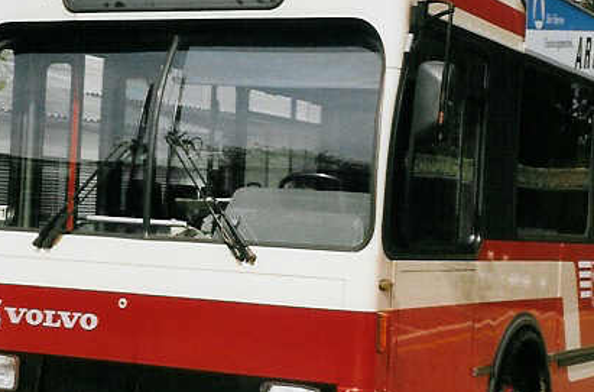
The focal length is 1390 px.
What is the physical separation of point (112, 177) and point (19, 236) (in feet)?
2.04

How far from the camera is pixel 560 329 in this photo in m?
8.97

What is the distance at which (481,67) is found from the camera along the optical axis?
25.2ft

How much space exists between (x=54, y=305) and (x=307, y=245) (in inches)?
54.7

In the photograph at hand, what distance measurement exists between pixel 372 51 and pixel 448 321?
1529mm

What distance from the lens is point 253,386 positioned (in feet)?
21.4

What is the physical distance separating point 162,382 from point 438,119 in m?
1.83

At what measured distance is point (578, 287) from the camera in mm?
9359

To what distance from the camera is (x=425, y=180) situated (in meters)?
6.92

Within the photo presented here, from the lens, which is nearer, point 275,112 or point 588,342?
point 275,112

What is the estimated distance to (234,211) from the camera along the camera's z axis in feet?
22.0

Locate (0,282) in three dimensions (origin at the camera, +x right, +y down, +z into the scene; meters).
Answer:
(-1.53, 0.45, 7.15)

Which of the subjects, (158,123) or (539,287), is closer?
(158,123)

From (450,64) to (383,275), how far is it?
1.12m

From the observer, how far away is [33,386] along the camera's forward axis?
6.99 metres

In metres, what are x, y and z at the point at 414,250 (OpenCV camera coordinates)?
(0.58, 0.27, 6.81)

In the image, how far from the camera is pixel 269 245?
6.58 meters

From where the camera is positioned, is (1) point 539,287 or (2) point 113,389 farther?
(1) point 539,287

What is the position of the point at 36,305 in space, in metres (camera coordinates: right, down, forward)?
(-1.32, 0.56, 7.03)

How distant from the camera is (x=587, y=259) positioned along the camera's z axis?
9556 mm

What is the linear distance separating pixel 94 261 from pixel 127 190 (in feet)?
1.28
